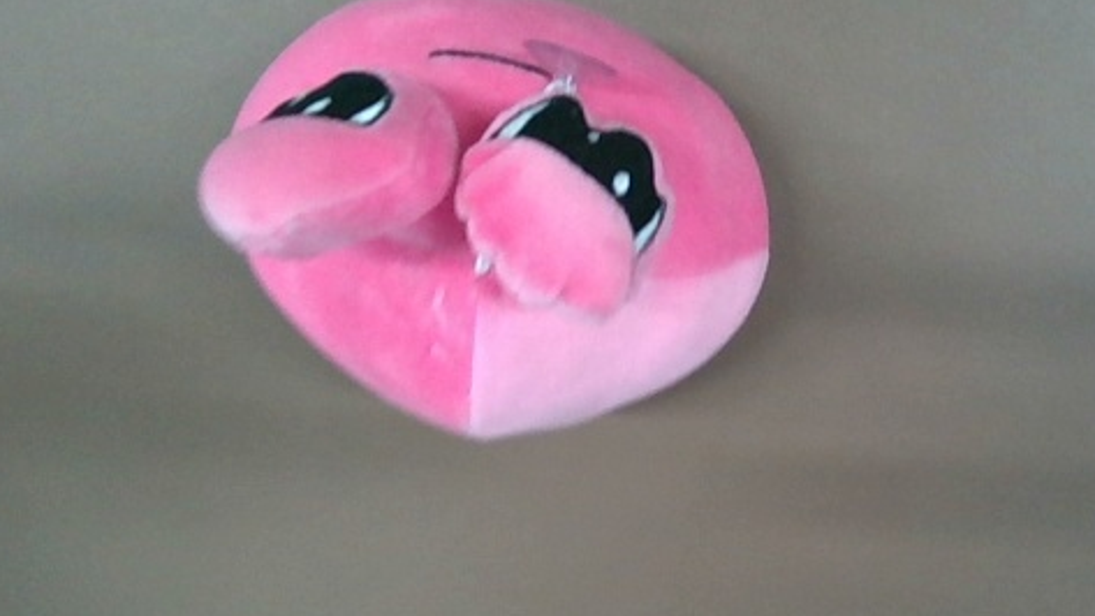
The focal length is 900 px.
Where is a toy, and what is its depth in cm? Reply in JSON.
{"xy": [482, 191], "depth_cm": 20.8}
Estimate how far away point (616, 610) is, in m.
0.457
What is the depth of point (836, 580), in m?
0.450
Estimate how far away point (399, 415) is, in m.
0.421
